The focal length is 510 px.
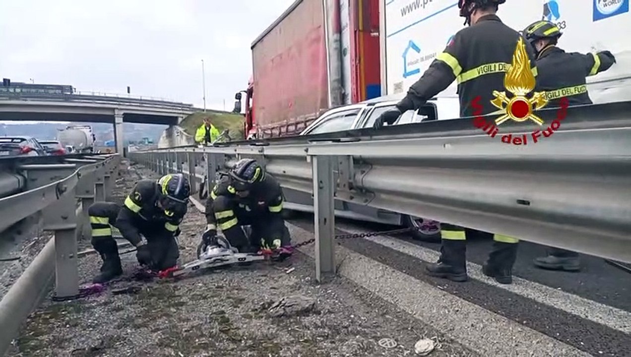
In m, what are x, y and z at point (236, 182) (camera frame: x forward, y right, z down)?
(4.53, -0.70, 0.03)

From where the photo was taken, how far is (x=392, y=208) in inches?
122

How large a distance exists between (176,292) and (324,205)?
1246 mm

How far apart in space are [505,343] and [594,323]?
52 centimetres

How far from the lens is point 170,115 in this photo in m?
66.1

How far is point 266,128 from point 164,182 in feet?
30.0

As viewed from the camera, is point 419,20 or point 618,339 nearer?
point 618,339

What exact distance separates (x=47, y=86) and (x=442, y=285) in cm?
7457

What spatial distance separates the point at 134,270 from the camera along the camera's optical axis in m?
4.47

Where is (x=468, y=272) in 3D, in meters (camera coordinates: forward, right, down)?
(3.58, 1.07, 0.66)

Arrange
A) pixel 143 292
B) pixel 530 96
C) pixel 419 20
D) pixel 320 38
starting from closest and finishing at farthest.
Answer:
pixel 530 96 → pixel 143 292 → pixel 419 20 → pixel 320 38

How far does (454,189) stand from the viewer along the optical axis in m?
2.46

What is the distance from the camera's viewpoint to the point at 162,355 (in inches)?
100

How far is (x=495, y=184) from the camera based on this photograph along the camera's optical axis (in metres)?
2.19

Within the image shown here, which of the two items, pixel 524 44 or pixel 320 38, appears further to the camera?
pixel 320 38

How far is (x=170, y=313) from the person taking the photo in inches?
127

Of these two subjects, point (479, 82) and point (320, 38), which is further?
point (320, 38)

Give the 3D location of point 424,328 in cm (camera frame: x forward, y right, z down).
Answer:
(274, 59, 81)

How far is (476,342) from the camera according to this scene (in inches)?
98.3

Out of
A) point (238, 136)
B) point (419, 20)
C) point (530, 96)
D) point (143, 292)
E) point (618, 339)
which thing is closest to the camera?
point (618, 339)

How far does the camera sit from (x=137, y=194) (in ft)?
14.4

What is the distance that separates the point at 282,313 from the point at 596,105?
6.75ft

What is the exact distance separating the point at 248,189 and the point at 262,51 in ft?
31.6
